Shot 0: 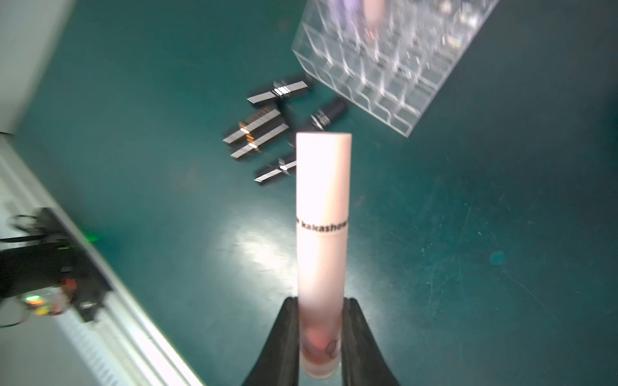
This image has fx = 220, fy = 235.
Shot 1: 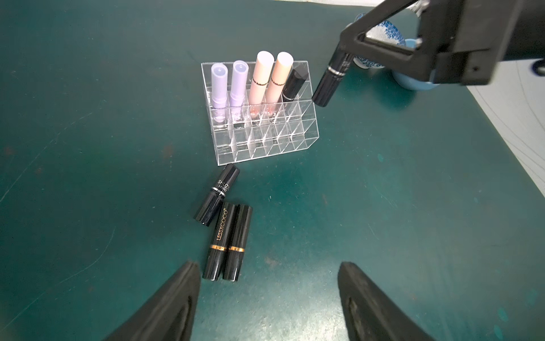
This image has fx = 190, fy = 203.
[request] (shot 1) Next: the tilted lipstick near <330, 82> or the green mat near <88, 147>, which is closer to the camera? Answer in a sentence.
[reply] Between the tilted lipstick near <330, 82> and the green mat near <88, 147>, the one more in the foreground is the tilted lipstick.
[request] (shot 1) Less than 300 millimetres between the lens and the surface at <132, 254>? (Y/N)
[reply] Y
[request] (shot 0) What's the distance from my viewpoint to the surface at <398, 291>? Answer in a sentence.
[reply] Measured from the camera, the surface at <398, 291> is 230 millimetres away.
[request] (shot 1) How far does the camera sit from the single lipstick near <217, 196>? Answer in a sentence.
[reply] From the lens, the single lipstick near <217, 196> is about 232 millimetres away.
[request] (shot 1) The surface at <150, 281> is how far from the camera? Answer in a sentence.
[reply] Looking through the camera, the surface at <150, 281> is about 201 millimetres away.
